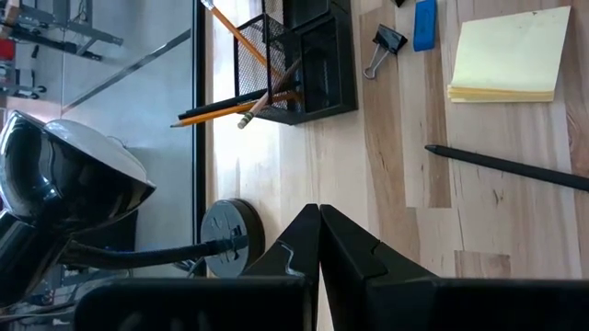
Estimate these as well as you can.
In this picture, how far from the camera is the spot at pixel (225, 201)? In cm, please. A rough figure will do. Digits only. 46
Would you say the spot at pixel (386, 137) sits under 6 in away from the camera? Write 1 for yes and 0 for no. 0
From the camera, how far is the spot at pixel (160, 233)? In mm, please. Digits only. 2417
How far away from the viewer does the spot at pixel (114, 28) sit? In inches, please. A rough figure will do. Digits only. 126
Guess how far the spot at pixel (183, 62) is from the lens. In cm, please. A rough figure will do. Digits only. 231
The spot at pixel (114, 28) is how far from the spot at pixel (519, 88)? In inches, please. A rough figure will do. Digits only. 155
